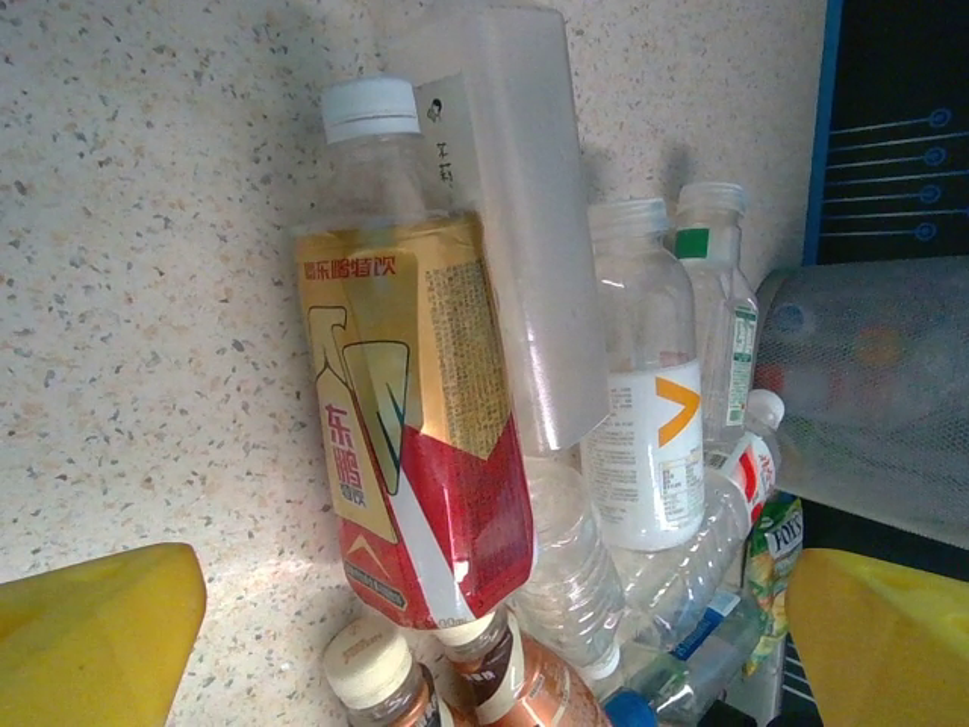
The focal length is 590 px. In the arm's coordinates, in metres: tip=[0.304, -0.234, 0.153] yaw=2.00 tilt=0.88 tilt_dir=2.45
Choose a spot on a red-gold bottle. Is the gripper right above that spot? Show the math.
Red-gold bottle: pixel (411, 439)
Going straight down, the gripper lands at: (174, 431)
Error right in the picture ≈ 0.049 m
Error up in the picture ≈ -0.001 m
Picture right, in the arm's axes = (cos(yaw), sin(yaw)) = (cos(2.00), sin(2.00)) = (-0.416, 0.909)
Picture up, in the arm's axes = (-sin(yaw), cos(yaw)) = (-0.909, -0.416)
Move = error right * picture right + error up * picture up = 0.049 * (-0.416, 0.909) + (-0.001) * (-0.909, -0.416) = (-0.019, 0.045) m
Goal = tip + move = (0.304, -0.234) + (-0.019, 0.045) = (0.285, -0.189) m
Length of the move = sqrt((-0.019)^2 + 0.045^2) = 0.049 m
Lined up (within 0.02 m)? 0.049 >= 0.02, so no
